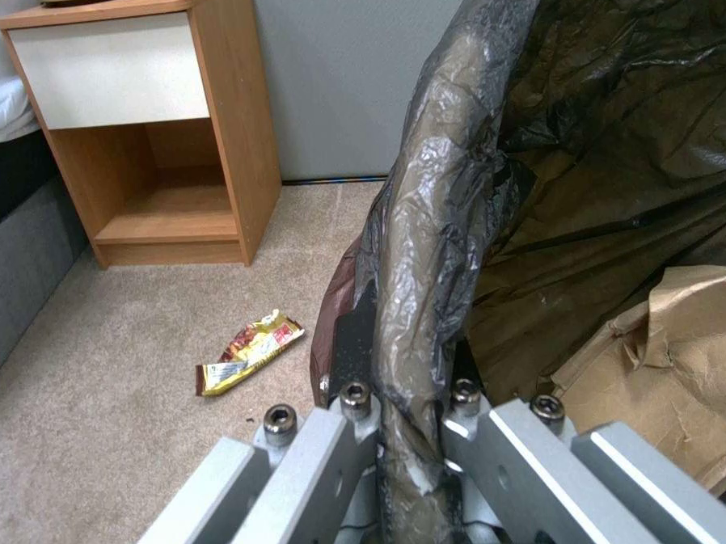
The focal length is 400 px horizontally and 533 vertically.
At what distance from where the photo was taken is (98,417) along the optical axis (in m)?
0.621

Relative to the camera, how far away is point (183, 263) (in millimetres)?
868

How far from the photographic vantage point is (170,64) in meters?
0.665

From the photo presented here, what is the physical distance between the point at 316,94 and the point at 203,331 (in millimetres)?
463

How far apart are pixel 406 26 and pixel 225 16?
1.159 ft

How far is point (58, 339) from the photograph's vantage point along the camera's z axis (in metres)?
0.728

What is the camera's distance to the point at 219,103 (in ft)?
2.359

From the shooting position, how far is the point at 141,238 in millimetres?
854

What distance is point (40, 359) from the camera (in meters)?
0.701

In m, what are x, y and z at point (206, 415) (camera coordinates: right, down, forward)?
(-0.245, 0.169, 0.620)

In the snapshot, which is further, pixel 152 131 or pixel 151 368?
pixel 152 131

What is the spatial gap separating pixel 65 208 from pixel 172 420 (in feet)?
1.866

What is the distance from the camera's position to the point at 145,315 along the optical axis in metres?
0.761

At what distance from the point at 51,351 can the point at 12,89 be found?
0.383 metres

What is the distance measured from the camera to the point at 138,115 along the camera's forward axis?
28.37 inches

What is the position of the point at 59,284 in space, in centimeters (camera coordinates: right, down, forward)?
(-68.7, 2.2, 88.5)

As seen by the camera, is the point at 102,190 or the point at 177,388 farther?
the point at 102,190

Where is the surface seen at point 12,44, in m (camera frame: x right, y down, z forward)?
(-0.632, -0.309, 0.704)

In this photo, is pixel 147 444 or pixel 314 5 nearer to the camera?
pixel 147 444

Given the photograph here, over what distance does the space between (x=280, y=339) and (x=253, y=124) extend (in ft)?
1.226

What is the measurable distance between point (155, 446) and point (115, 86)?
0.480 meters
